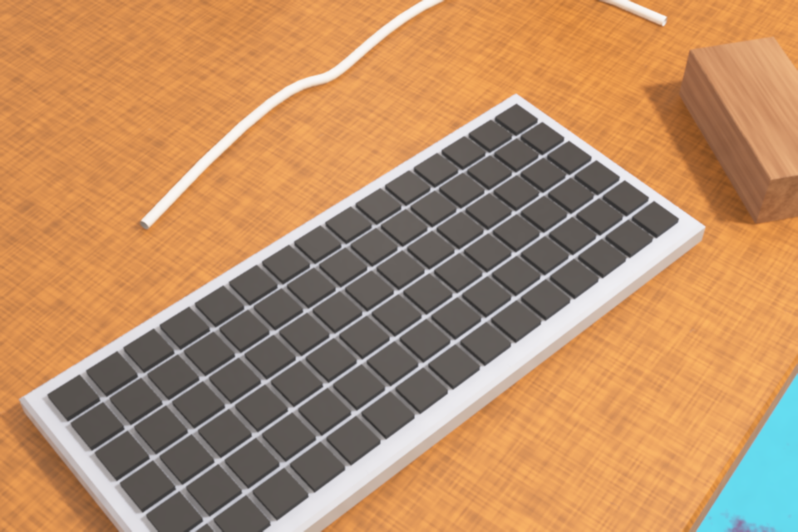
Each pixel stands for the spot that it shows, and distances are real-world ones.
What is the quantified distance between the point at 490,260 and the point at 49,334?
207 mm

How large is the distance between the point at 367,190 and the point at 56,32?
0.235 metres

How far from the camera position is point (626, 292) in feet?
1.805

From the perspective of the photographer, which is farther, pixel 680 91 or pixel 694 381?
pixel 680 91

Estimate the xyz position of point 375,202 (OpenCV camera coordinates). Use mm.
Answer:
(-12, -31, 575)

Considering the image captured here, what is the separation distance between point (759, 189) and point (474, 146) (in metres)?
0.142

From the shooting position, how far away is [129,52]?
0.676 meters

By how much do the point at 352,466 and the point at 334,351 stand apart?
2.26 inches

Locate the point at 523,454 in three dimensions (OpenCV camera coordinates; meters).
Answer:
(0.053, 0.080, 0.501)

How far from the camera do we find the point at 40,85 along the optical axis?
0.658 m

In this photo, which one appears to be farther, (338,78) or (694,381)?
(338,78)

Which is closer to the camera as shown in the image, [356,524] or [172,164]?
[356,524]

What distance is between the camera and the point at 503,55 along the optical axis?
675mm

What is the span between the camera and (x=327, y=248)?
555 millimetres

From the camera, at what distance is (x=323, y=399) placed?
0.499 m

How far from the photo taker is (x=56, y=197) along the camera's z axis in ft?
1.971

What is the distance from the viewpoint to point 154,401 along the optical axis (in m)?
0.499
